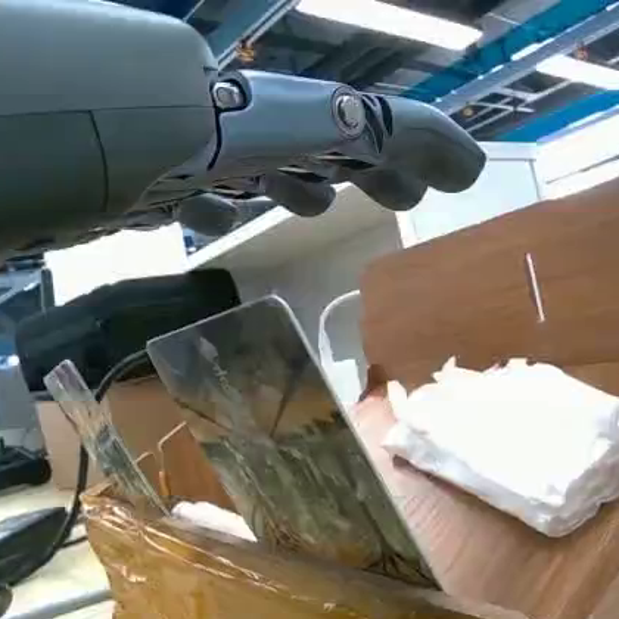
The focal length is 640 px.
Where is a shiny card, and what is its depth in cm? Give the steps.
Location: (288, 434)
Endpoints: (211, 317), (344, 564)
Size in the image = √((344 − 211)² + (564 − 317)²) = 281 px
Actual size ≈ 4.7 cm
Depth = focal length × actual size ÷ size in the image = 640 × 4.7 ÷ 281 = 10.7 cm
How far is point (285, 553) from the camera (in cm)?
12.3
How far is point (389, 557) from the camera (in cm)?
9.8
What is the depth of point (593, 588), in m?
0.129
